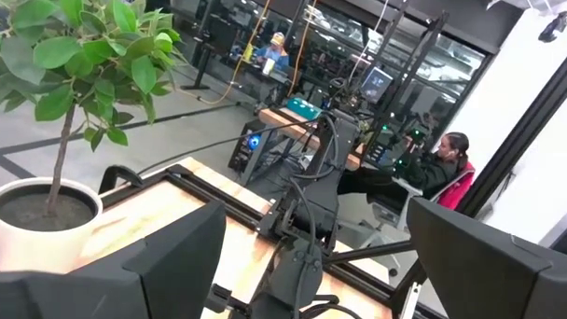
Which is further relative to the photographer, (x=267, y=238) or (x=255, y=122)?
(x=255, y=122)

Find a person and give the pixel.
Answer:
(449, 166)

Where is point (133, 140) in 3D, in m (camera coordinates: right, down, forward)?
(-1.358, -0.174, 2.747)

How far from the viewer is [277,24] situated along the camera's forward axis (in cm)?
440.2

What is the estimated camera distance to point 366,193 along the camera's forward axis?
2.227m

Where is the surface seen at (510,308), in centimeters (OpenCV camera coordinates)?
(4.8, 3.1, 6.2)

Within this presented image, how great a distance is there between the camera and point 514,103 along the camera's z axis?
3.824 m

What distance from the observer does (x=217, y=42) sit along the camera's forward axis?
14.847 ft

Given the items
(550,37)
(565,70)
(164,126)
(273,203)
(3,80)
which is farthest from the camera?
(550,37)

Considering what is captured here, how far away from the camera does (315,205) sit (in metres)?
0.457

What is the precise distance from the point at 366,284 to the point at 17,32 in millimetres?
861

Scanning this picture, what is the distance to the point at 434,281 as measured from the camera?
8.9 centimetres

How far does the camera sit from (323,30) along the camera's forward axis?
14.256 feet

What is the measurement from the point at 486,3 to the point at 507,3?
0.852 ft

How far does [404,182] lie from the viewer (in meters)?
2.123

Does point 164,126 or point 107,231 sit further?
point 164,126

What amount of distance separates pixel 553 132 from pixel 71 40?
5259mm

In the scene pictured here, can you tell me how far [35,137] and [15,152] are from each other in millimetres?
251
